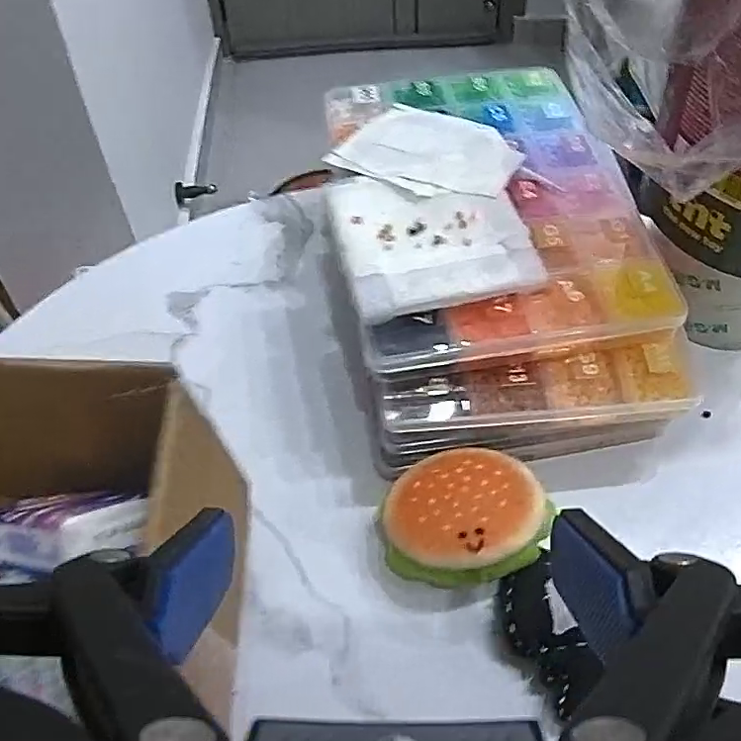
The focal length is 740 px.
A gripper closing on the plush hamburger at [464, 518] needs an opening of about 6.3 cm.
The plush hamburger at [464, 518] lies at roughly 25.7 cm from the camera.
